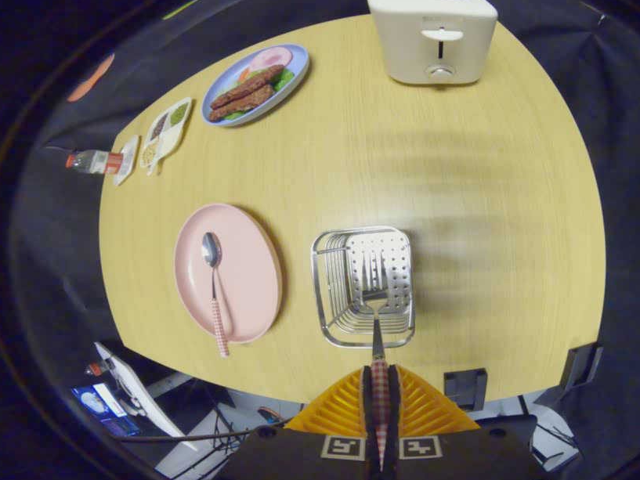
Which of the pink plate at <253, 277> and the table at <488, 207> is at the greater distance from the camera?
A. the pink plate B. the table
A.
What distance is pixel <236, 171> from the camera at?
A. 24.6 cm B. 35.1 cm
B.
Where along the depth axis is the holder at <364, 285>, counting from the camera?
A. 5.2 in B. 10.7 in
B.
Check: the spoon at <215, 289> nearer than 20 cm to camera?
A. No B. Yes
A.
